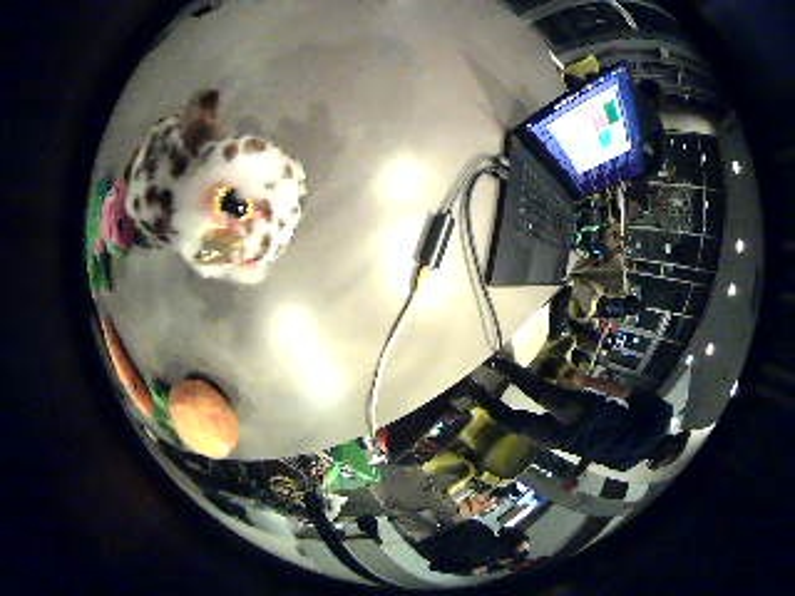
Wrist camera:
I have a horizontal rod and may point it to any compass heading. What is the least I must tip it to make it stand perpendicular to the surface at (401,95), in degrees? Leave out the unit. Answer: 90
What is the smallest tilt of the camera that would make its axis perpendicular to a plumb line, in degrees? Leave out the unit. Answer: 59
